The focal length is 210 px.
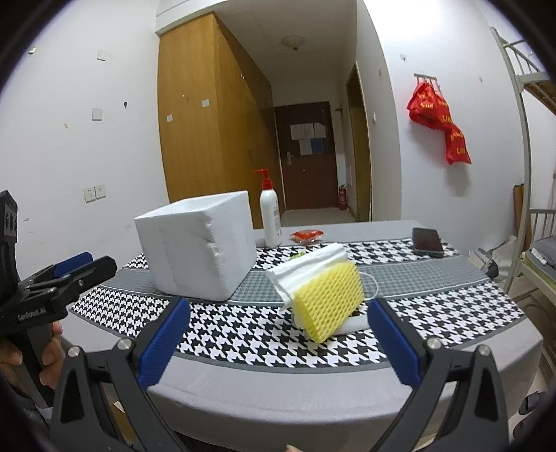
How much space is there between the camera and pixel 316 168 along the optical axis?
12.549 feet

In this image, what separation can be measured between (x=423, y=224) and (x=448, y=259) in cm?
117.3

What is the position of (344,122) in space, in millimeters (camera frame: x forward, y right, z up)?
(3040, 1098, 1883)

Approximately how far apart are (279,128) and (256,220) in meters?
2.315

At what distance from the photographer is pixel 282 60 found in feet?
7.892

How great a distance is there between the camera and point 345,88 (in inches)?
96.10

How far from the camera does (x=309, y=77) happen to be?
3.128m

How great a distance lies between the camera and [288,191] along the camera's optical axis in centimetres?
406.4

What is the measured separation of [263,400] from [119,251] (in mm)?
1427

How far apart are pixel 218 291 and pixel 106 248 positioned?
3.947 ft

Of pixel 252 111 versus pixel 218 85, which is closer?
pixel 218 85

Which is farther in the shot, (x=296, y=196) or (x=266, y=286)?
(x=296, y=196)

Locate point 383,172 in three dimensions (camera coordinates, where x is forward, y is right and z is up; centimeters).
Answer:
(162.4, 90.4, 55.5)

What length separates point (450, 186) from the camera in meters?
1.155

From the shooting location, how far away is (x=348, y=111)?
2604 mm

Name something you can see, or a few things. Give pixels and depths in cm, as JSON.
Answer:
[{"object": "yellow sponge", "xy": [328, 303], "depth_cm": 24.0}, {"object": "table", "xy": [347, 393], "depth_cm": 16.5}]

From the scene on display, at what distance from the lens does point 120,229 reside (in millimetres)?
1146
